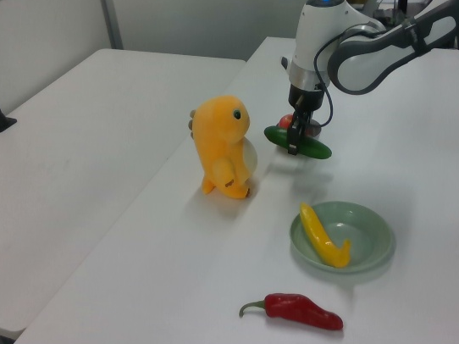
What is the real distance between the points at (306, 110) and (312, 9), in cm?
21.9
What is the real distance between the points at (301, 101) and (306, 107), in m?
0.017
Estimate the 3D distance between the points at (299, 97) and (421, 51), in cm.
28.0
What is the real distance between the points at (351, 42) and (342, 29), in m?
0.075
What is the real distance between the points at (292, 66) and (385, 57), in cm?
22.1
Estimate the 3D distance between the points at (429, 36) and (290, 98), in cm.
33.2
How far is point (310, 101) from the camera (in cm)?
108.6
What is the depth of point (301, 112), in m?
1.107
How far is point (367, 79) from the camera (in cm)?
91.9
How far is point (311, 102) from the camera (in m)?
1.089
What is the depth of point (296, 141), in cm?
113.1
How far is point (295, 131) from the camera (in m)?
1.107
